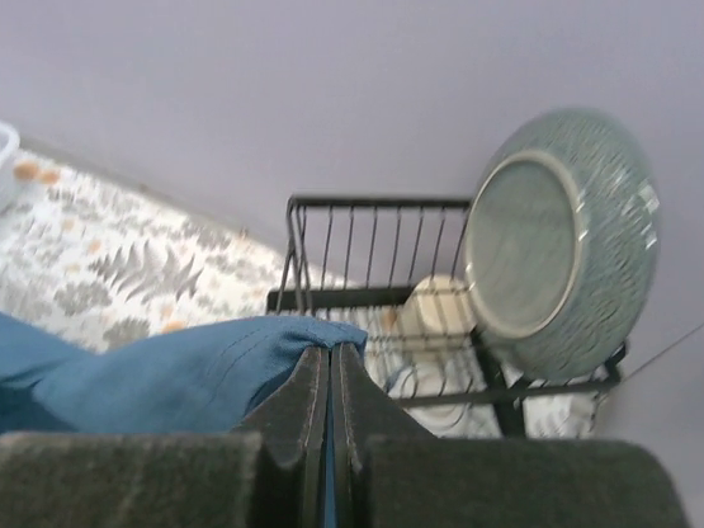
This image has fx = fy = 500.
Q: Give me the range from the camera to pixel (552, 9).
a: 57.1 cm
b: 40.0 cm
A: b
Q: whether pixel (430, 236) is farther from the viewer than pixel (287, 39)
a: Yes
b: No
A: a
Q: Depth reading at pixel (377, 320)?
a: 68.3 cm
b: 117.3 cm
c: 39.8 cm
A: a
